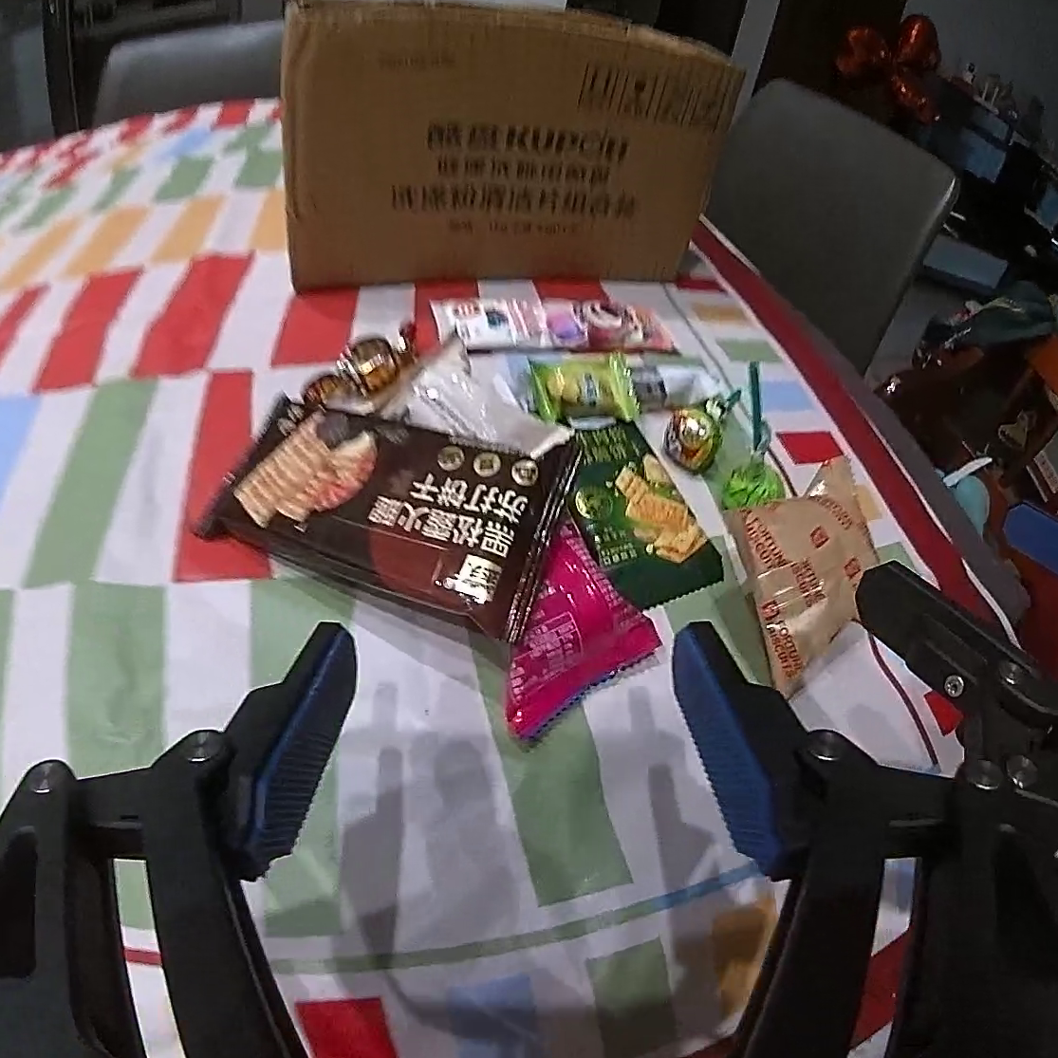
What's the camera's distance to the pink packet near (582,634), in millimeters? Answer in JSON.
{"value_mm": 160}

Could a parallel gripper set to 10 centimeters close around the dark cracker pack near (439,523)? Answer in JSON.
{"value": true}

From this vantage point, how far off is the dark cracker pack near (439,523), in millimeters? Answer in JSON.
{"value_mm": 160}

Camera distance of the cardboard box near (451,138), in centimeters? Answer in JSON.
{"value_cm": 24}

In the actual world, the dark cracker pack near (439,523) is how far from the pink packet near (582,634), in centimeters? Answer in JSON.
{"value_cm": 5}

